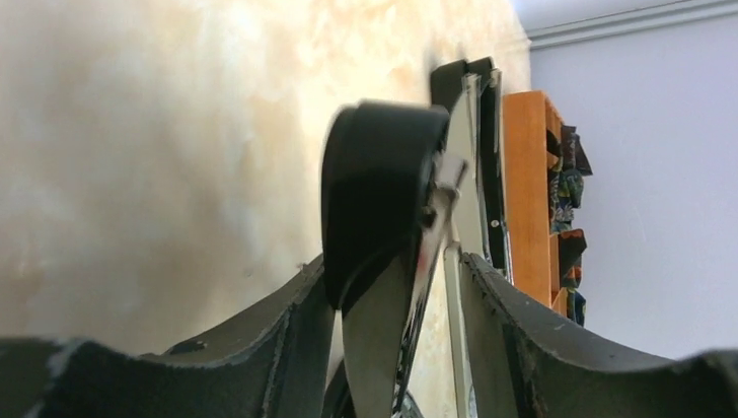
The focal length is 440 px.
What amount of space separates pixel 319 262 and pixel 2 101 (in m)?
0.083

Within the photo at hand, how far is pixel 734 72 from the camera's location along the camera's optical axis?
2.077 feet

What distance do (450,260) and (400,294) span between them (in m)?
0.224

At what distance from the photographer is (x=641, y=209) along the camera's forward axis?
2.289 ft

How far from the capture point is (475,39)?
1.394ft

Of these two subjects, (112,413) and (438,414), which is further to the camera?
(438,414)

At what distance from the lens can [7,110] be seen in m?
0.099

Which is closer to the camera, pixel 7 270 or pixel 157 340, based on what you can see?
pixel 7 270

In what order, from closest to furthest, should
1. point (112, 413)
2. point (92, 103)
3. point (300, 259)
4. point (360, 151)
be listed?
point (112, 413), point (360, 151), point (92, 103), point (300, 259)

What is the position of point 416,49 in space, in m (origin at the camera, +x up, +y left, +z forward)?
(0.108, -0.032, 0.295)

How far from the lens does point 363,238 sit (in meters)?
0.101

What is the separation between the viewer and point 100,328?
0.115m

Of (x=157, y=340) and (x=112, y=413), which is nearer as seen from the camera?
(x=112, y=413)

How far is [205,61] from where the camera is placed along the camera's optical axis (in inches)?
5.68

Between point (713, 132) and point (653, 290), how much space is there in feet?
0.884

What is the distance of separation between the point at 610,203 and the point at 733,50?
0.964 feet

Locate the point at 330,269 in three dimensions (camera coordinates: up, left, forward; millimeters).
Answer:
(-15, 9, 110)

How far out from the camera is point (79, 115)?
0.366 feet

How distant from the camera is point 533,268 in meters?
0.507

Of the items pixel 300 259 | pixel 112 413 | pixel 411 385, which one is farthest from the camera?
pixel 411 385

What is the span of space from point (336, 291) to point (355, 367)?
0.039 metres

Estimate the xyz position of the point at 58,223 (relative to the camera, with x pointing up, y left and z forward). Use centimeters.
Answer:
(-0.3, 7.3, 10.7)

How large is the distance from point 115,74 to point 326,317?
3.40 inches
